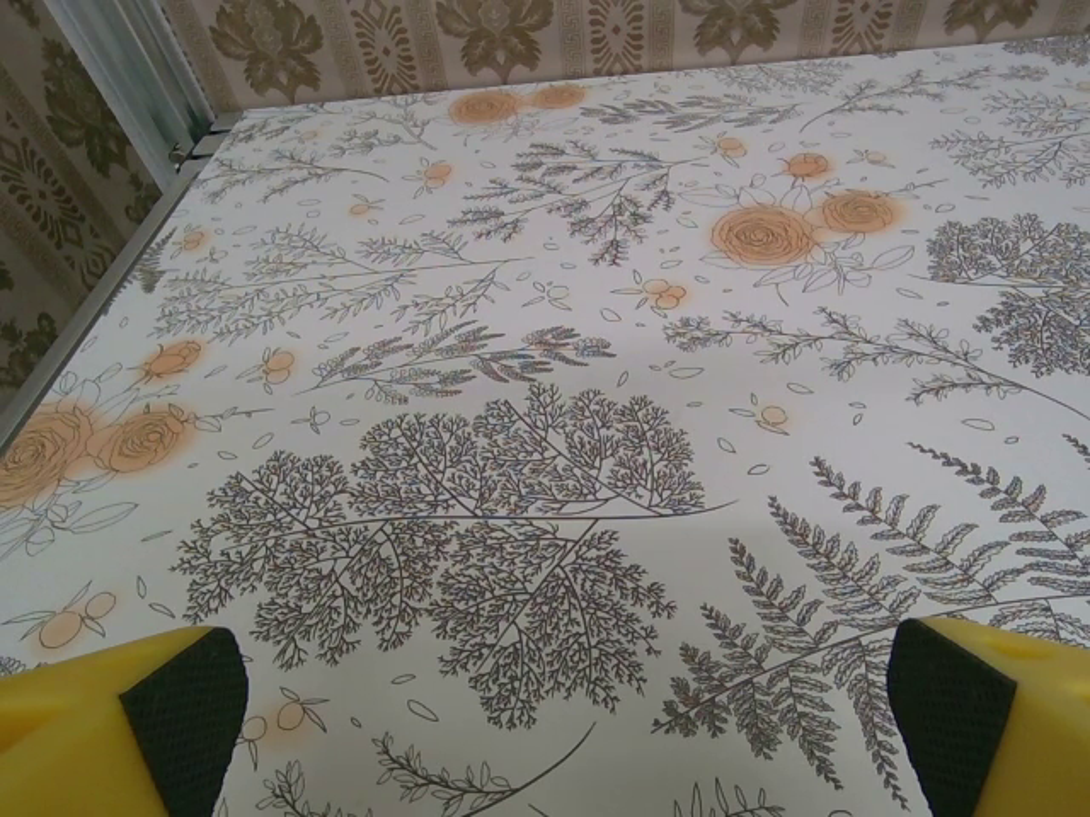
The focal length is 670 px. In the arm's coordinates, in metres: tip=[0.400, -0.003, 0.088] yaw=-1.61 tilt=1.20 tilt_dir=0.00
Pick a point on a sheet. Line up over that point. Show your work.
Sheet: pixel (562, 421)
Where the gripper would land: (594, 782)
Error right in the picture ≈ -0.005 m
Error up in the picture ≈ 0.104 m
Picture right, in the arm's axes = (cos(yaw), sin(yaw)) = (cos(-1.61), sin(-1.61)) = (-0.039, -0.999)
Picture up, in the arm's axes = (-sin(yaw), cos(yaw)) = (0.999, -0.039)
Move = error right × picture right + error up × picture up = -0.005 × (-0.039, -0.999) + 0.104 × (0.999, -0.039) = (0.104, 0.001) m
New position = tip + move = (0.400, -0.003) + (0.104, 0.001) = (0.504, -0.002) m
Distance to move = √(0.104² + 0.001²) = 0.104 m
Already lined up (within 0.02 m)? 0.104 ≥ 0.02, so no
